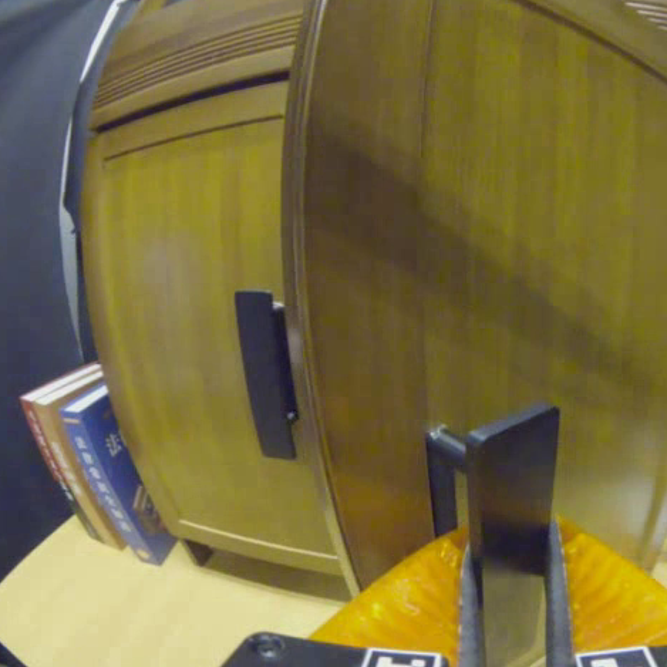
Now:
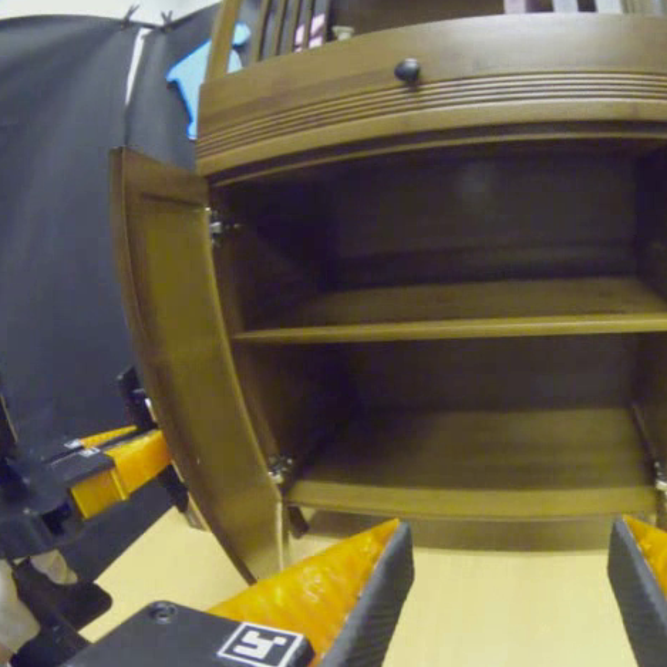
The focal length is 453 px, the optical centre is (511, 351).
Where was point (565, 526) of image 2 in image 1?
hidden
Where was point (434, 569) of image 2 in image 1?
hidden
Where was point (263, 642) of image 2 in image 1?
on the gripper
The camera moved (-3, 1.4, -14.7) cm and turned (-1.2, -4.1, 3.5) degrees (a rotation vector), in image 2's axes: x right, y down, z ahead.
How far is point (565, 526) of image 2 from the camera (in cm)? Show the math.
Same point in image 1: hidden, so can't triangulate
Depth by eye ≈ 65.8 cm
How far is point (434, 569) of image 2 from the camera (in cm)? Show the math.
Same point in image 1: hidden, so can't triangulate
Depth by eye ≈ 57.2 cm
